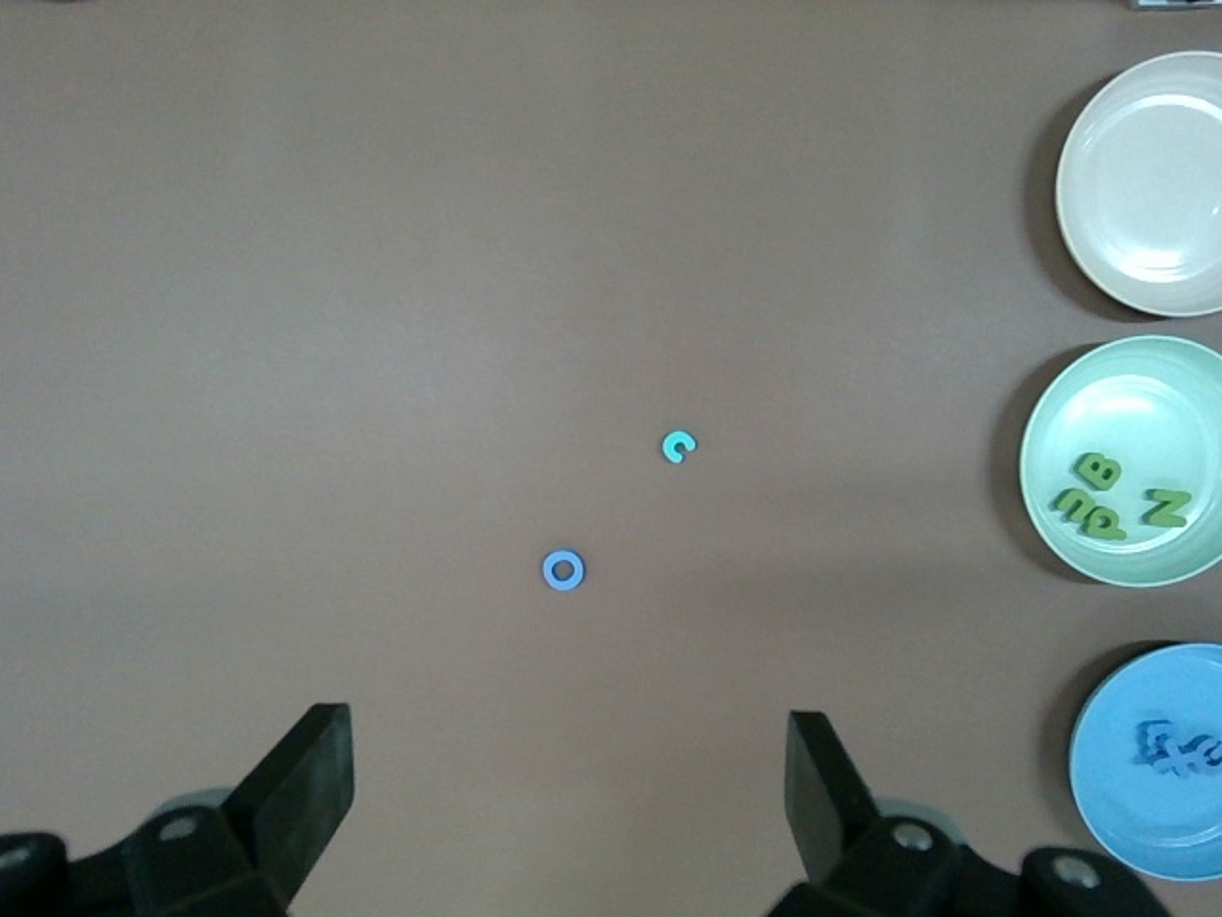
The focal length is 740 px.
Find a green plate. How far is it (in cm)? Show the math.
Pixel: (1121, 440)
Opposite edges: (1120, 341), (1120, 583)
Span in the image = 583 - 341 = 242 px
Real span ≈ 19.3 cm
Depth = focal length × real span / span in the image = 740 × 19.3 / 242 = 59.0 cm
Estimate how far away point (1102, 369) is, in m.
0.583
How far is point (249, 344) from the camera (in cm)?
59.3
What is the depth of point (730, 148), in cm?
58.3
